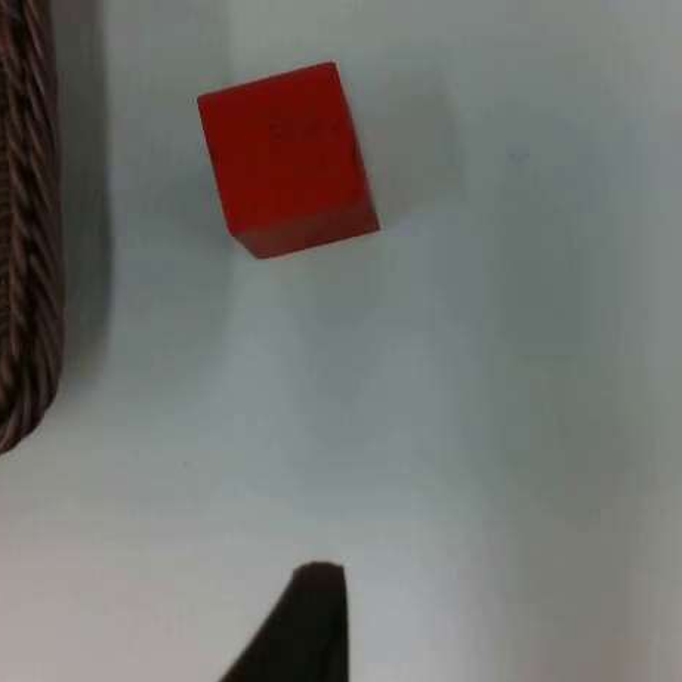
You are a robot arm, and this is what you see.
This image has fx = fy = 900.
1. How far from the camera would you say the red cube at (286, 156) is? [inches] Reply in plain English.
The camera sees the red cube at (286, 156) at a depth of 11.9 in.
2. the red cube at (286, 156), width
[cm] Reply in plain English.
The real width of the red cube at (286, 156) is roughly 4.9 cm.
